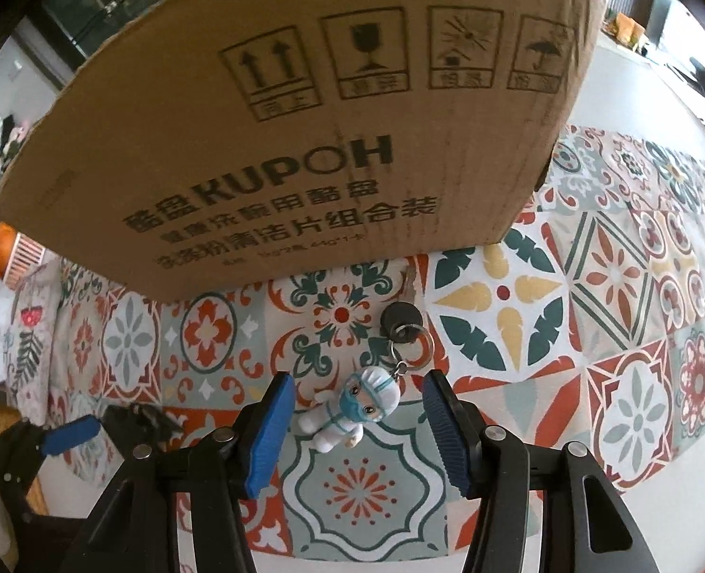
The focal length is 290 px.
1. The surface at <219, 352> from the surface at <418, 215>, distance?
14 centimetres
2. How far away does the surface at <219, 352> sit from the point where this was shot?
17 centimetres
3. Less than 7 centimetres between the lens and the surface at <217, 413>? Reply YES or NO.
NO
